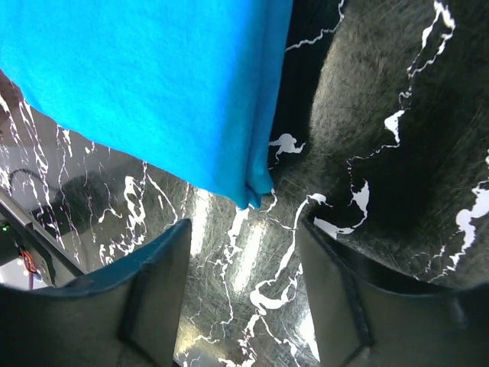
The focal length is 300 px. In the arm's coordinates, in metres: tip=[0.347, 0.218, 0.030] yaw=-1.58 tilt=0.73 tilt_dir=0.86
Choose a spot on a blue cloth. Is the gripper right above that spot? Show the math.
Blue cloth: at (166, 82)
Going straight down, the gripper lands at: (264, 209)
Gap right in the image ~ -0.024 m
Gap up in the image ~ 0.068 m
Image right, in the arm's axes = (cos(yaw), sin(yaw)) = (cos(-1.58), sin(-1.58)) = (-0.009, -1.000)
Image up, in the arm's axes = (-sin(yaw), cos(yaw)) = (1.000, -0.009)
Move = gap right * image right + gap up * image up = -0.024 * (-0.009, -1.000) + 0.068 * (1.000, -0.009) = (0.068, 0.023) m
Goal = tip + move = (0.347, 0.218) + (0.068, 0.023) = (0.415, 0.241) m
Distance to move = sqrt(0.068**2 + 0.023**2) = 0.072 m
Lined up (within 0.02 m)? 0.072 >= 0.02, so no
